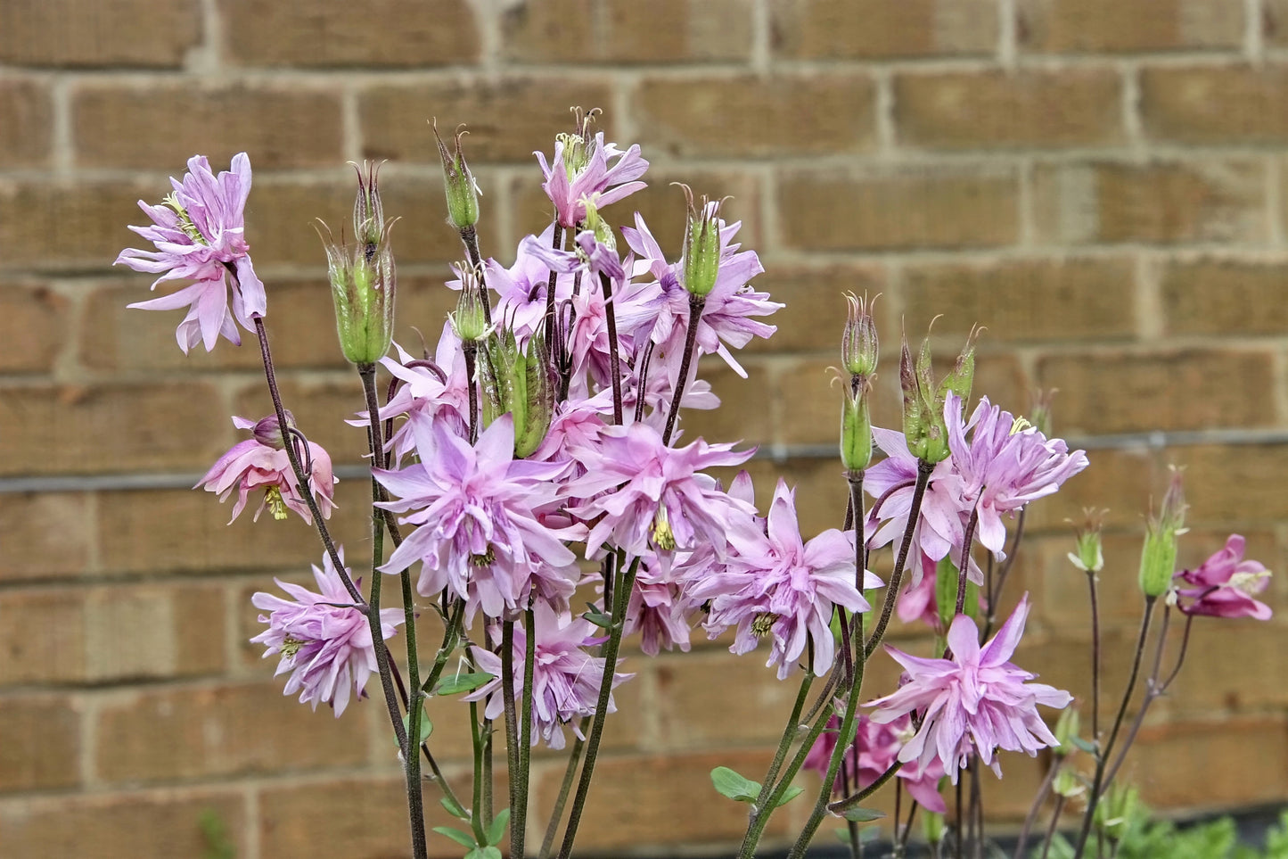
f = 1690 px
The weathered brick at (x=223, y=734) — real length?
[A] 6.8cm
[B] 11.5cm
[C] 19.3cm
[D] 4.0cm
C
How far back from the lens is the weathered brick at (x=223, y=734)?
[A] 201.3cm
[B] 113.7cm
B
